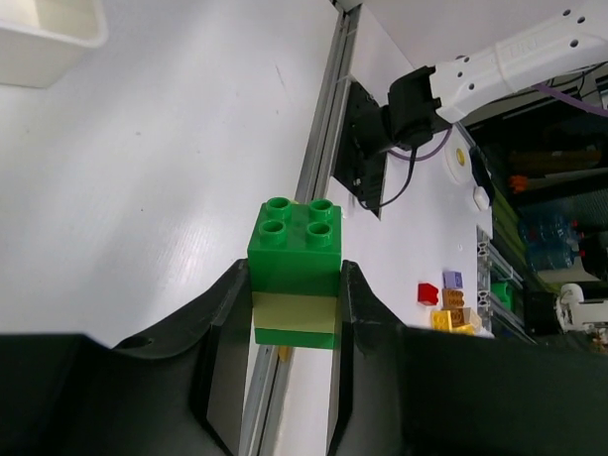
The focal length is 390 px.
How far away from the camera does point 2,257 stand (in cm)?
26.3

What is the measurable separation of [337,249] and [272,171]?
0.351 meters

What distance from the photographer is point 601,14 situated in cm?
37.0

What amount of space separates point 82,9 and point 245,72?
9.00 inches

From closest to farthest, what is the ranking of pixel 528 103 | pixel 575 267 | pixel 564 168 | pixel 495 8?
1. pixel 495 8
2. pixel 528 103
3. pixel 564 168
4. pixel 575 267

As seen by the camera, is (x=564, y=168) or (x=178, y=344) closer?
(x=178, y=344)

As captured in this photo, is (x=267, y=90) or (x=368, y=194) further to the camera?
(x=368, y=194)

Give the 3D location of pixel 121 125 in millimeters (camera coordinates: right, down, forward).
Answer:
(-163, -92, 344)

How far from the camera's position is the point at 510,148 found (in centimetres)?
429.0

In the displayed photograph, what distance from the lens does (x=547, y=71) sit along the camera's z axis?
1.350 feet

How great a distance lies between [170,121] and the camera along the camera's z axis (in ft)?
1.250

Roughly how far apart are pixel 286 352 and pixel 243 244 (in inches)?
5.08

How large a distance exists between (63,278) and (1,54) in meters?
0.154

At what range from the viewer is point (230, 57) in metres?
0.457

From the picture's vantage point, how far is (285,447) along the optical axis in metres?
0.398

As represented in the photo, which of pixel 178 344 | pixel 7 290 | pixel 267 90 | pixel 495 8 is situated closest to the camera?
pixel 178 344

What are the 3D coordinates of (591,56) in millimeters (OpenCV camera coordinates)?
(285, -170, 386)

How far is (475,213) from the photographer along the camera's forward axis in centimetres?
94.1

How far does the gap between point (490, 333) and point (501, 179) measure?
156.50 inches

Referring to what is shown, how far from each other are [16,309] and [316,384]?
12.14 inches

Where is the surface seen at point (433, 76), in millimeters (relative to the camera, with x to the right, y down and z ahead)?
(161, -188, 483)

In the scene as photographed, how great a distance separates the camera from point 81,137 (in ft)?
1.041

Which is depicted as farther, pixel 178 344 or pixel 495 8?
pixel 495 8
